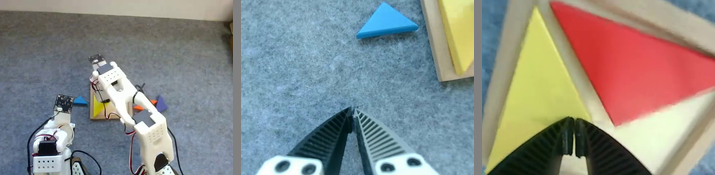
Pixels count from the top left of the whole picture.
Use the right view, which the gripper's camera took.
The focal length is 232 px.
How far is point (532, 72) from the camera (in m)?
0.109
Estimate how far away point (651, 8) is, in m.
0.096
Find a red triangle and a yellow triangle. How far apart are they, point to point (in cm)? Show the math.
Red triangle: at (638, 72), depth ≈ 10.7 cm
Yellow triangle: at (537, 95), depth ≈ 11.4 cm
Gap across the image ≈ 4.9 cm
Depth gap = 11.4 − 10.7 = 0.7 cm
Distance = √(gap across the image² + depth gap²) = √(4.9² + 0.7²) = 4.9 cm
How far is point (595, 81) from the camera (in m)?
0.110
